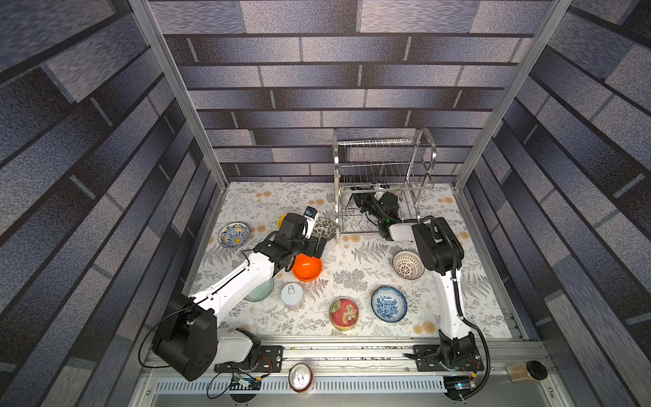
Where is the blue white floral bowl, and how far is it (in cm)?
(389, 304), 85.3 cm
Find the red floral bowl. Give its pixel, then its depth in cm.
(343, 312), 81.3 cm
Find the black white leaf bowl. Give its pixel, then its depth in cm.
(325, 228), 104.4 cm
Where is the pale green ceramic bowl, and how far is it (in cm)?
(261, 292), 87.8 cm
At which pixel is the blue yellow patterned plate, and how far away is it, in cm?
(234, 234), 103.6 cm
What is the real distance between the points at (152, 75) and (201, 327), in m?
0.791
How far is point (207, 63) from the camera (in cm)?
83.9
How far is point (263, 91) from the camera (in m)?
0.922
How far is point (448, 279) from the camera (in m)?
0.631
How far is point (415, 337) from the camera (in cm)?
81.4
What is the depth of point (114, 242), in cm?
63.5
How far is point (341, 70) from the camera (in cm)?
86.8
